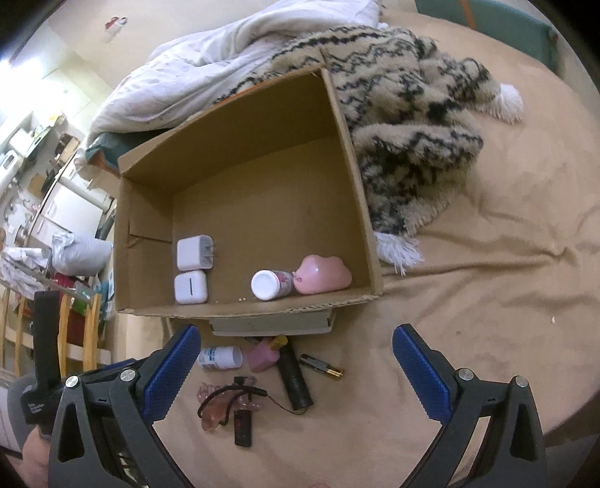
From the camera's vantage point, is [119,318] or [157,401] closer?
[157,401]

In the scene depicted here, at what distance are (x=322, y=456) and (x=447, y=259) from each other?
218mm

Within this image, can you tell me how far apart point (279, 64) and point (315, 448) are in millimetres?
559

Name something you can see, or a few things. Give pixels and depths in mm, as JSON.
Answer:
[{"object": "white case", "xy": [190, 287], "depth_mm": 267}, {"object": "white bottle", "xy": [271, 285], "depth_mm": 200}, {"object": "tan sheet", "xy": [487, 300], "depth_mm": 155}, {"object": "battery", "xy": [321, 366], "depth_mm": 193}, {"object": "black tube", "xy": [294, 377], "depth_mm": 192}, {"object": "small bottle", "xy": [220, 356], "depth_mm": 214}]

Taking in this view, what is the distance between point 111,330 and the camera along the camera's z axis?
1.113 m

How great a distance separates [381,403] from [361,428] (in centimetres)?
2.9

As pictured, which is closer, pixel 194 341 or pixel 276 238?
pixel 194 341

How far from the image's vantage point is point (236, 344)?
235 mm

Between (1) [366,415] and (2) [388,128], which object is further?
(2) [388,128]

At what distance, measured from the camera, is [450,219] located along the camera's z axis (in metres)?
0.196

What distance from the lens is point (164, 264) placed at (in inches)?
11.54

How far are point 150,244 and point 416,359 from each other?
1.072 feet

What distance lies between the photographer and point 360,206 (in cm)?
12.8

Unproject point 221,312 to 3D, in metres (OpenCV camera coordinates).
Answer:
(-0.060, 0.040, 0.169)

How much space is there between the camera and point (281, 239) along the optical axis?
0.821 ft

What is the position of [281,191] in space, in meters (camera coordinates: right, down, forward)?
(-0.019, -0.079, 0.256)

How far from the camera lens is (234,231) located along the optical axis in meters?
0.274

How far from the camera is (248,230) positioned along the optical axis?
266mm
